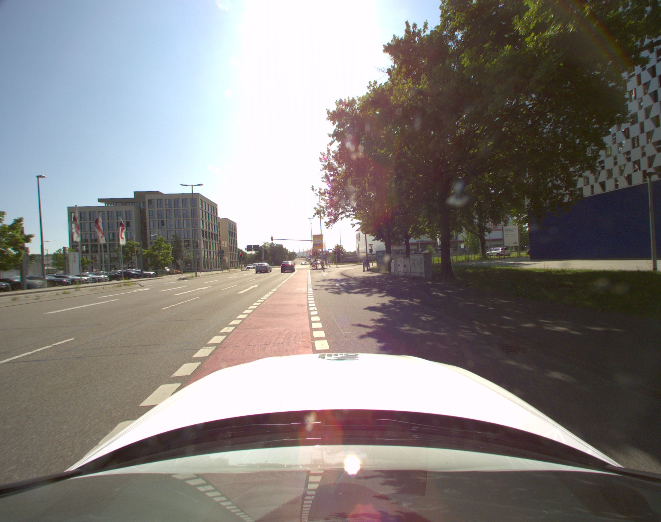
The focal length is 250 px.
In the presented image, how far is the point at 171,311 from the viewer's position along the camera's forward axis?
7.99m

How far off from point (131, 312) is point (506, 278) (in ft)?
48.6

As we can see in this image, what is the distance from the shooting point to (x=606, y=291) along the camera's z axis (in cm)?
722

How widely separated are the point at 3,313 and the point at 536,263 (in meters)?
29.0

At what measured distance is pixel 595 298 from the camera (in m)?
6.73

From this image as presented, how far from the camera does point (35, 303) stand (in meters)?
10.4

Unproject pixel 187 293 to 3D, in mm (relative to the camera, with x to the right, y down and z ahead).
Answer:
(-7600, 1736, 12714)

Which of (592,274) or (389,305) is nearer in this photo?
(389,305)

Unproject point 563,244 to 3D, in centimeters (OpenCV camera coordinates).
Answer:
(1933, -128, 2090)

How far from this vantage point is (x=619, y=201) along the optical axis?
17046mm

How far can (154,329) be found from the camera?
5797 mm

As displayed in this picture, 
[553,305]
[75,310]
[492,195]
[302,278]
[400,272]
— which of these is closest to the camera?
[553,305]

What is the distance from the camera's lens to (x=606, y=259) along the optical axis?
58.3ft

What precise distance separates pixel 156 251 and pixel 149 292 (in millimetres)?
35701

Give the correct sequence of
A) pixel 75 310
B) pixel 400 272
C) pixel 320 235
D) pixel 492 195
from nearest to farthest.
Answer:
pixel 75 310 → pixel 492 195 → pixel 400 272 → pixel 320 235

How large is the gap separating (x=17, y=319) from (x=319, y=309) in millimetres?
8862

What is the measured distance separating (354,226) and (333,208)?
3.49 m

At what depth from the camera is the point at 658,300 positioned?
6.04 meters

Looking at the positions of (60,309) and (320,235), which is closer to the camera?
(60,309)

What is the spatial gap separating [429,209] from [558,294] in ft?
22.2

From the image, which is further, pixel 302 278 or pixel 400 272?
pixel 302 278

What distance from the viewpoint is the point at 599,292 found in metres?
7.23

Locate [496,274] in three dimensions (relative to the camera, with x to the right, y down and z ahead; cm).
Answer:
(901, 81, 1379)
